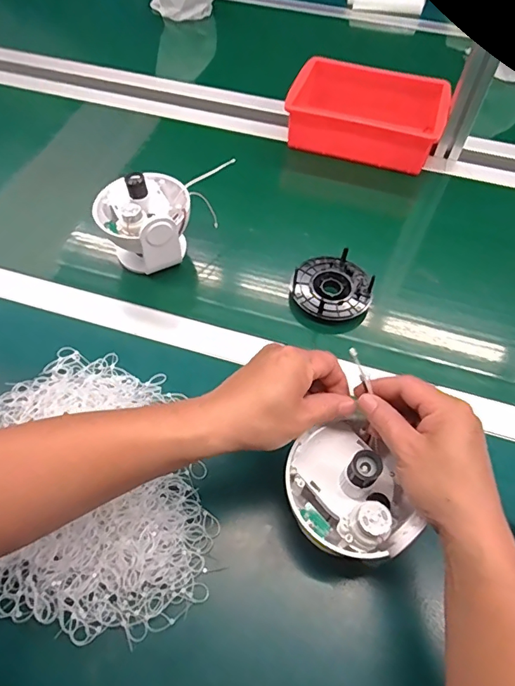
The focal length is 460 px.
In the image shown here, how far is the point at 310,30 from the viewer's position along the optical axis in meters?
1.102

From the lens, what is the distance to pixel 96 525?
0.403 m

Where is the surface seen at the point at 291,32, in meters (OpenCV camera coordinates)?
(0.081, -0.745, 1.103)

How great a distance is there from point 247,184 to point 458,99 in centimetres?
35.4

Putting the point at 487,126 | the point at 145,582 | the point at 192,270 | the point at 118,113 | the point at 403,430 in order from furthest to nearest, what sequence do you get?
1. the point at 487,126
2. the point at 118,113
3. the point at 192,270
4. the point at 145,582
5. the point at 403,430

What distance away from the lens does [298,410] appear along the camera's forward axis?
353 millimetres

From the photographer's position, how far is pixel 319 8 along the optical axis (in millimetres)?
1080

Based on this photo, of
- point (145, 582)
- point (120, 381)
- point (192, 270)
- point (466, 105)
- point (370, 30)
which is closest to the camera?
point (145, 582)

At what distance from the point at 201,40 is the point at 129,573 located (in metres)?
1.140

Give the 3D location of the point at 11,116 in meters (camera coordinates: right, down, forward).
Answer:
(-0.434, -0.399, 0.810)

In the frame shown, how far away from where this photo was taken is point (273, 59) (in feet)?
3.746

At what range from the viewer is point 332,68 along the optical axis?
0.782m

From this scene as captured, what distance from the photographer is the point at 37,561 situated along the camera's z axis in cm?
39.2

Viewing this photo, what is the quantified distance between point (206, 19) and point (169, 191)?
2.329 feet

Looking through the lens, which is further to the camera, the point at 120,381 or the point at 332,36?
the point at 332,36

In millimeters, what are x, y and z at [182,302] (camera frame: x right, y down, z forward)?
(-99, -54, 614)

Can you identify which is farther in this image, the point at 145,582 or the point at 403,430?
the point at 145,582

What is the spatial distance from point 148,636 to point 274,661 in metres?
0.106

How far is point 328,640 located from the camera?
380 mm

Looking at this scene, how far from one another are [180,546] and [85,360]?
23.3 centimetres

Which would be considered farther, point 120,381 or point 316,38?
point 316,38

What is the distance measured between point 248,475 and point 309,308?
211 mm

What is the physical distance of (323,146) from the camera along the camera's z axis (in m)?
0.742
